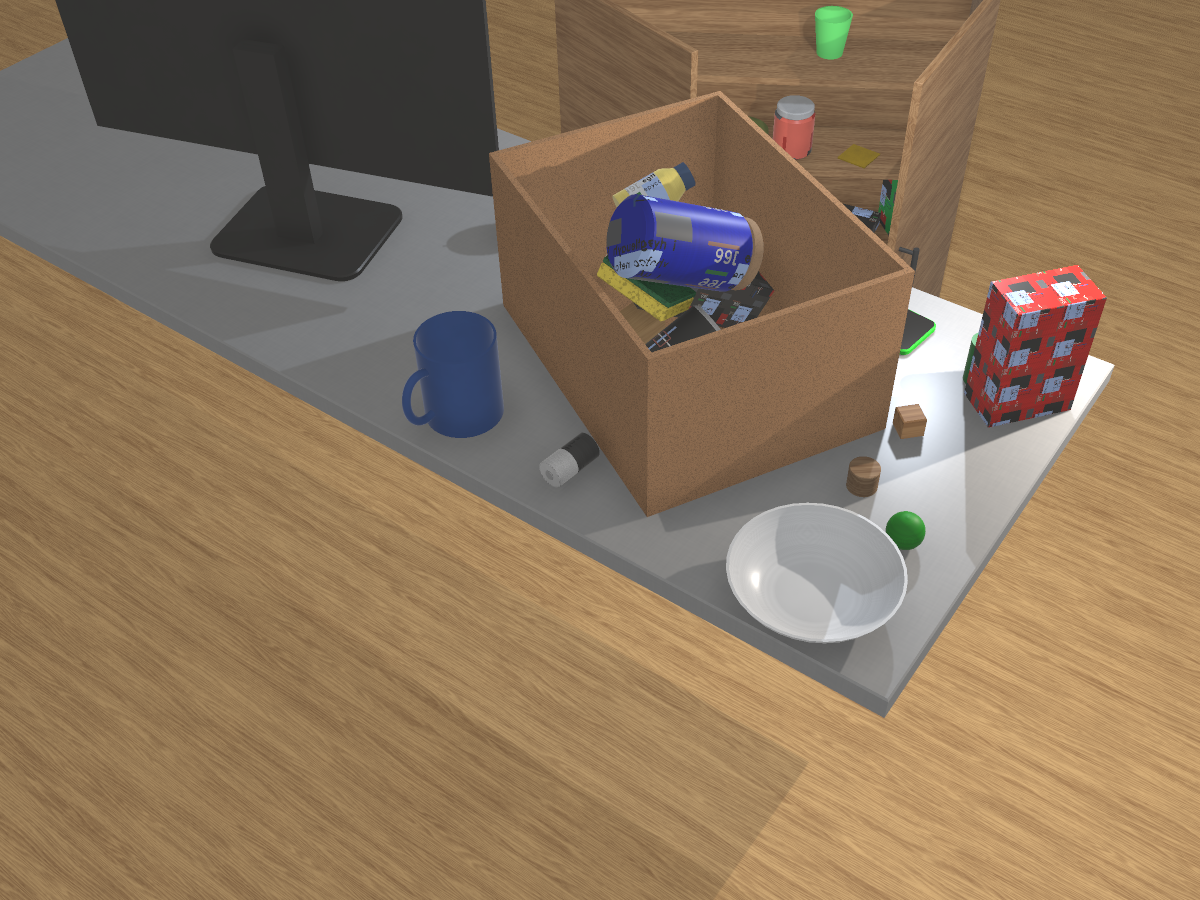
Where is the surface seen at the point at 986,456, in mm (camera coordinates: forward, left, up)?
(1417, -424, -7)

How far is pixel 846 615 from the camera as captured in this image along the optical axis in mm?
1262

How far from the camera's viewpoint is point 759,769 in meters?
2.076

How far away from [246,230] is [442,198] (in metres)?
0.268

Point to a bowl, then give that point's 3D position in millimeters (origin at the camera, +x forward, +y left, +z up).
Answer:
(816, 572), at (1302, -218, -123)

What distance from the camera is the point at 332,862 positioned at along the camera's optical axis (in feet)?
6.491

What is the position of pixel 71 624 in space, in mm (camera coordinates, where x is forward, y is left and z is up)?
(2315, 947, -313)

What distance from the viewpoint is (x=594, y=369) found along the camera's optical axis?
136.8cm

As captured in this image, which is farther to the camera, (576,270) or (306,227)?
(306,227)

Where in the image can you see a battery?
(569, 460)

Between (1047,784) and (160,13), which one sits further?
(1047,784)

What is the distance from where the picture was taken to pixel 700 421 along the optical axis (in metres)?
1.302

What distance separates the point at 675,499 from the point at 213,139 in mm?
801

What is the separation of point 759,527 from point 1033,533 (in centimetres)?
128.5

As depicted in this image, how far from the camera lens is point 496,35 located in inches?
151.30

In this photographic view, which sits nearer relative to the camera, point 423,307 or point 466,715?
point 423,307

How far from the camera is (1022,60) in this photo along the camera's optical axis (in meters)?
3.669

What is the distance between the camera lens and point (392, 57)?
1497 mm

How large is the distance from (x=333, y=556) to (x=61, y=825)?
0.649 metres
